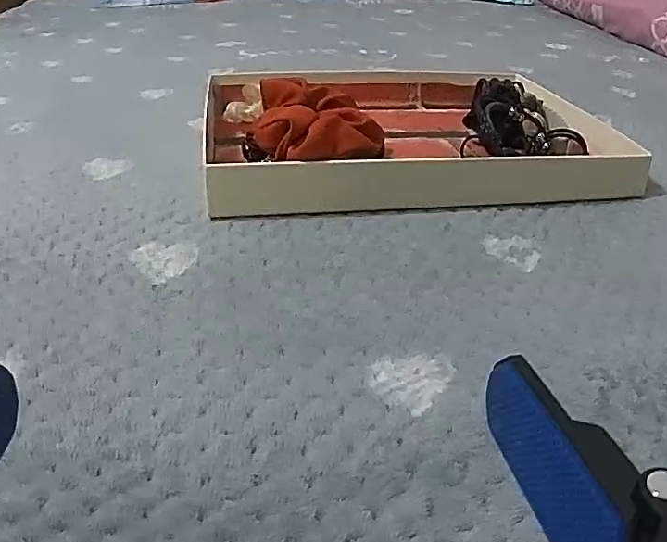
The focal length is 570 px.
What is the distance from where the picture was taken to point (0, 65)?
2.473 feet

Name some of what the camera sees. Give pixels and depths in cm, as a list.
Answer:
- cream tray (425, 185): 35.8 cm
- rust-red scrunchie (319, 134): 33.5 cm
- grey blanket (157, 338): 24.8 cm

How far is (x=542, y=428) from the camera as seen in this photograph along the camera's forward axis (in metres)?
0.098

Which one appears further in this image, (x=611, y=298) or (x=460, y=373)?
(x=611, y=298)

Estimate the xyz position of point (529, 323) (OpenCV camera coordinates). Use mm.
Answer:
(96, 27, 268)

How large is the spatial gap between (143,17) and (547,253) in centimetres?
118.7

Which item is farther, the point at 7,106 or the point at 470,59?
the point at 470,59

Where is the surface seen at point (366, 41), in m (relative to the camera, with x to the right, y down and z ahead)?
(0.062, -0.379, 0.901)

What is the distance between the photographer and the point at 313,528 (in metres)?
0.166

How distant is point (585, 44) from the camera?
0.992 metres

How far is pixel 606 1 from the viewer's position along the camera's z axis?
3.873 feet

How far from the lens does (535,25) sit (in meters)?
1.171

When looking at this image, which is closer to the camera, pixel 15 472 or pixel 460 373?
pixel 15 472

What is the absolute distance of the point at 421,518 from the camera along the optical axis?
172 mm

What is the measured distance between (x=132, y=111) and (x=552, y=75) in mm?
559

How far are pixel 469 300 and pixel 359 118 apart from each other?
14.2cm

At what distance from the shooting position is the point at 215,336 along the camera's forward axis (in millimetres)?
252

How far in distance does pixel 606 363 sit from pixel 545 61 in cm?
70.4
